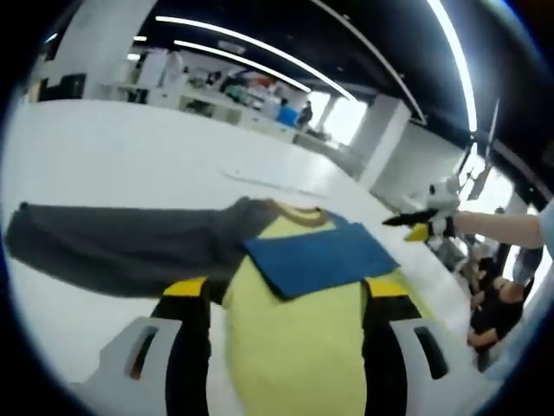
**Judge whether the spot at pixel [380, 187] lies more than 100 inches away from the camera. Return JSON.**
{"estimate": true}

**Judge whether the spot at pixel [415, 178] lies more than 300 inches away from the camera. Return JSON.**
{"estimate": false}

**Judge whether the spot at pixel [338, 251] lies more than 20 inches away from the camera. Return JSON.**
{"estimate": false}

